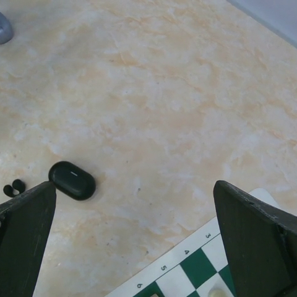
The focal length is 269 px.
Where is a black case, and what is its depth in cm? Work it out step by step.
Location: (72, 179)
Edge pixels: (50, 168), (93, 193)
Size in the image = √((93 - 50)² + (193 - 168)²) = 50 px
True size ≈ 6.6 cm
Depth = focal length × true size / size in the image = 269 × 6.6 / 50 = 35.5 cm
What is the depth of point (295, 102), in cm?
45.5
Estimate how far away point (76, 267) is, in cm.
33.6
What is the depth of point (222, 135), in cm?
42.0
